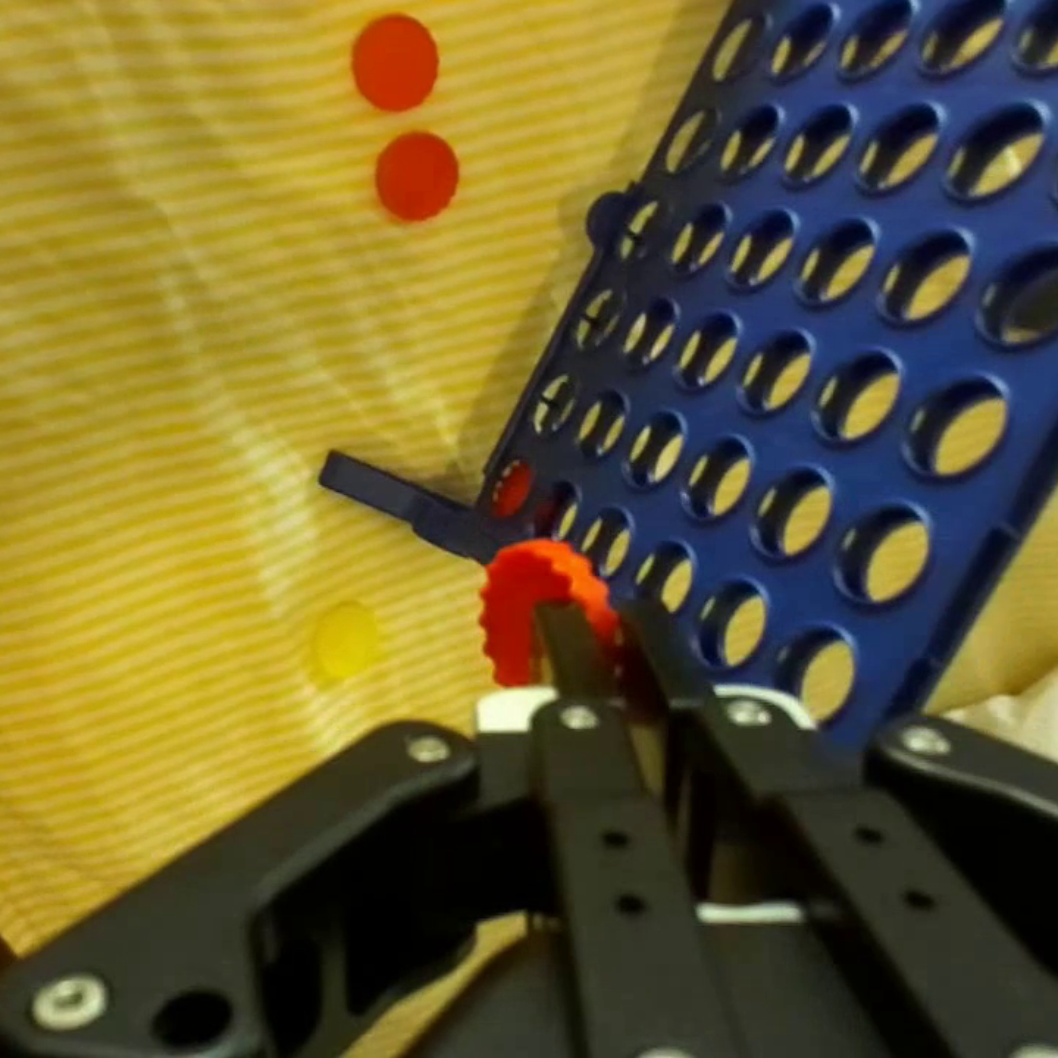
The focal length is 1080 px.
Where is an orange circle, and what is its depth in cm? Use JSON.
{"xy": [393, 53], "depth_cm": 38.7}
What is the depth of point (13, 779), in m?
0.423
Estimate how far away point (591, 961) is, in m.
0.080
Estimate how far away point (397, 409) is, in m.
0.435
